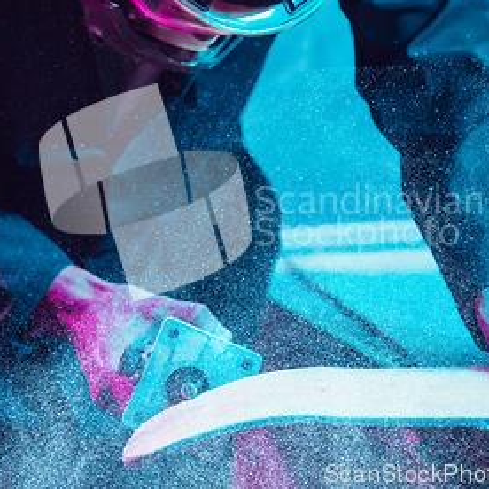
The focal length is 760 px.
- Identify the one closer to the camera: the point at column 128, row 312 or the point at column 204, row 220. Reply in plain English.
- In the comparison between the point at column 128, row 312 and the point at column 204, row 220, the closer to the camera is the point at column 128, row 312.
- Tell me if the metal tool is nearer to the camera than 800mm.
- Yes
- Is the point at column 473, row 7 at less than 1000mm from the camera?
- Yes
- how far the point at column 473, row 7 from the metal tool at column 185, row 369
Reply in plain English.
- From the point at column 473, row 7 to the metal tool at column 185, row 369 it is 412mm.
- Estimate the camera's range to the point at column 302, row 333. Reply in plain English.
- The point at column 302, row 333 is at a depth of 887mm.
- How far do you reckon the point at column 128, row 312 is from the point at column 302, row 333? Reply in plain English.
- Between the point at column 128, row 312 and the point at column 302, row 333, the distance is 308mm.
